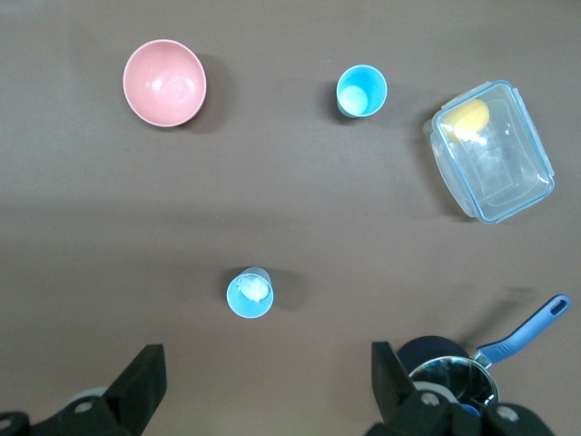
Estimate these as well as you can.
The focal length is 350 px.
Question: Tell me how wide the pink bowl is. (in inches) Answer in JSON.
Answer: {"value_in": 5.3}

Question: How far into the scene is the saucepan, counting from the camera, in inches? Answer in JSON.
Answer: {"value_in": 23.4}

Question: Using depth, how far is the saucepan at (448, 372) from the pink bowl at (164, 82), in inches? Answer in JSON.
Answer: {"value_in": 27.3}

